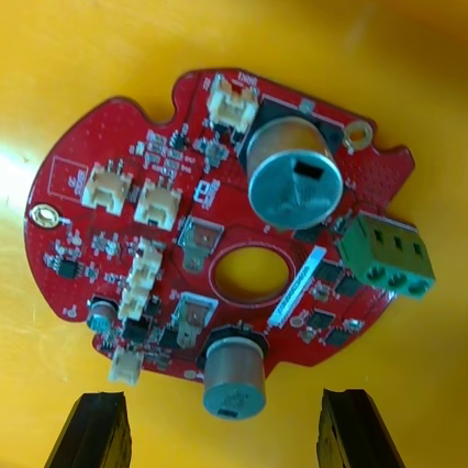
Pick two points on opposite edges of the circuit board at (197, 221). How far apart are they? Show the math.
Real size ~ 7.1 cm
Opposite edges: (28, 198), (340, 242)
Apparent size = sqrt((340 - 28)**2 + (242 - 198)**2) = 315 px
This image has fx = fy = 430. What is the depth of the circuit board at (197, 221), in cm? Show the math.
Depth = focal length * real size / apparent size = 430 * 7.1 / 315 = 9.7 cm
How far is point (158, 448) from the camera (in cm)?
15.8
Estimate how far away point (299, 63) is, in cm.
8.5
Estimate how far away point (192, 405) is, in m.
0.143
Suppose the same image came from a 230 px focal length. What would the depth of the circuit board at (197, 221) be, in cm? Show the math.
Depth = focal length * real size / apparent size = 230 * 7.1 / 315 = 5.2 cm
